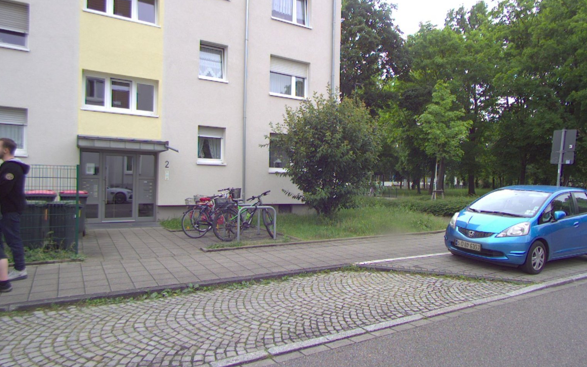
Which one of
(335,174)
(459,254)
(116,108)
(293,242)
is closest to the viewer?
(459,254)

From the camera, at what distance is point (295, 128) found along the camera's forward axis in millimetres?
10791

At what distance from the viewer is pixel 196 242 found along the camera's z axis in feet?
28.8

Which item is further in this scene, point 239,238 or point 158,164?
point 158,164

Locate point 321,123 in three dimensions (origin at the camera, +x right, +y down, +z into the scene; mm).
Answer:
(780, -1640, 10629)

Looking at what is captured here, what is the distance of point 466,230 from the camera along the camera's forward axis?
7154mm

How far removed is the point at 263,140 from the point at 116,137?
5172mm

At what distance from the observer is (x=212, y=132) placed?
13.0 m

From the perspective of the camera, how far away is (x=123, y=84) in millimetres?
13347

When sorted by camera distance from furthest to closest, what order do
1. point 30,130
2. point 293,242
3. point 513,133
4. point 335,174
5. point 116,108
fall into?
point 513,133 > point 335,174 > point 116,108 > point 30,130 > point 293,242

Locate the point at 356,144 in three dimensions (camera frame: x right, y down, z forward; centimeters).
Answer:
(191, -113, 1150)

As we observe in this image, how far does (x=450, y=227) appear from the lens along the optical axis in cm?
748

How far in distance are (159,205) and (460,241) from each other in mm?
9009

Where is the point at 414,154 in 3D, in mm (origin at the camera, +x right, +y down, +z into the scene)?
(11917, -2777, 37395)

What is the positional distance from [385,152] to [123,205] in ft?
120

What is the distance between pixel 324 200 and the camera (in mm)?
11770

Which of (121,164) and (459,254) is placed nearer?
(459,254)

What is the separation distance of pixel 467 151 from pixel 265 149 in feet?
90.1

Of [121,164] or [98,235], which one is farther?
[121,164]

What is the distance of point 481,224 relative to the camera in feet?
23.0

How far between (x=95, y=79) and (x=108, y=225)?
8.10m

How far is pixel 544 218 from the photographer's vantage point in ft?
22.8

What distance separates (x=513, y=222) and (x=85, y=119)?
1101cm
